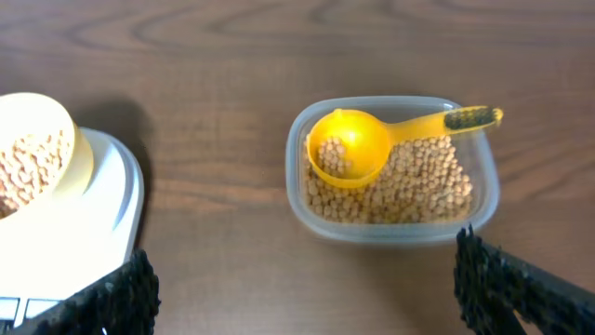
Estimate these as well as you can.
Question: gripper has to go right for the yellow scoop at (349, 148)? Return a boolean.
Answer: true

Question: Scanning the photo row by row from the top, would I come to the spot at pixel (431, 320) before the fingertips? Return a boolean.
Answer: false

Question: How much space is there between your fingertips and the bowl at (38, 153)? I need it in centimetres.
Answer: 29.3

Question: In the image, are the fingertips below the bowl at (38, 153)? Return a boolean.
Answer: true

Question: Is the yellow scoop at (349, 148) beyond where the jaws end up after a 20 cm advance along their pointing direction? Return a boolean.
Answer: false

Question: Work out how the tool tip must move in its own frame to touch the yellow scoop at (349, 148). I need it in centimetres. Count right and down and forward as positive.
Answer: [4.6, 2.3, 17.1]

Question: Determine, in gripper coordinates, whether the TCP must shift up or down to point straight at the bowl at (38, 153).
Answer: down

